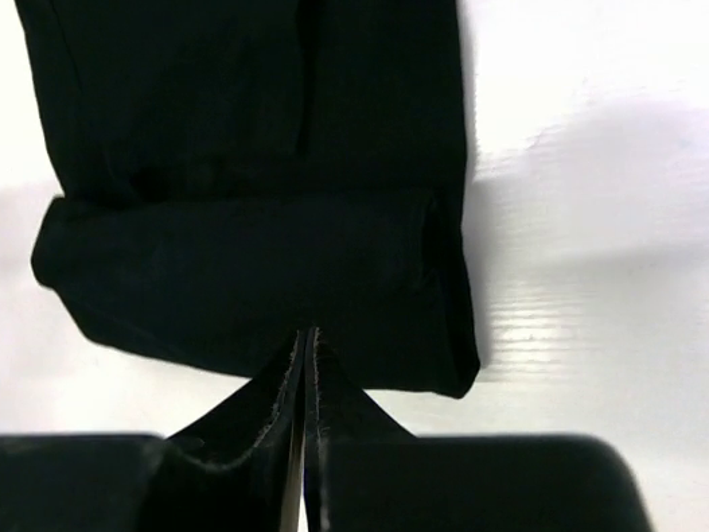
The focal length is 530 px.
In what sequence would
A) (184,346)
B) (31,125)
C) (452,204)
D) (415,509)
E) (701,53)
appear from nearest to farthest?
(415,509), (701,53), (452,204), (184,346), (31,125)

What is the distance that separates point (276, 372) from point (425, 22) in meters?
0.160

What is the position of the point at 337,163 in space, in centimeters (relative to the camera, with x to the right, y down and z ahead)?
(-0.8, -4.5, 23.6)

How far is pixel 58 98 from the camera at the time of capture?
317 millimetres

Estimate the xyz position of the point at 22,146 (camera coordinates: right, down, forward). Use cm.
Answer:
(-23.0, -8.3, 35.5)

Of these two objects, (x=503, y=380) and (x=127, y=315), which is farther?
(x=127, y=315)

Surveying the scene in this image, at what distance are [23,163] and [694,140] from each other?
1.276 ft

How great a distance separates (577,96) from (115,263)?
0.789 feet

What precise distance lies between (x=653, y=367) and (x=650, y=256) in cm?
4.3

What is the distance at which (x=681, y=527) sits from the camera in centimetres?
21.5

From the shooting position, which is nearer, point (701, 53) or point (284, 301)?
point (701, 53)

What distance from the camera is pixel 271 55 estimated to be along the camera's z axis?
23.5 centimetres

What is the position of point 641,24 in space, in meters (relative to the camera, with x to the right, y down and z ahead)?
(0.097, -0.081, 0.184)

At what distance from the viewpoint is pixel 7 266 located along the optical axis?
1.309 ft

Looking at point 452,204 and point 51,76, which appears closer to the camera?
point 452,204

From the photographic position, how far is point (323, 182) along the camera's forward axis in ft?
0.801

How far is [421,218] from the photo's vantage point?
21.7cm

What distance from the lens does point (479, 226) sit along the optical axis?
0.225 metres

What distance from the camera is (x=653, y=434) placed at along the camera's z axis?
0.212 meters

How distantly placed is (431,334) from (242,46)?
0.507ft

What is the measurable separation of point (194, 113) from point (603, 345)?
214 mm

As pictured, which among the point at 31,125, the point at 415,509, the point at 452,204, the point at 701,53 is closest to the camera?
the point at 415,509

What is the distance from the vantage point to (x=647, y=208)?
0.195m
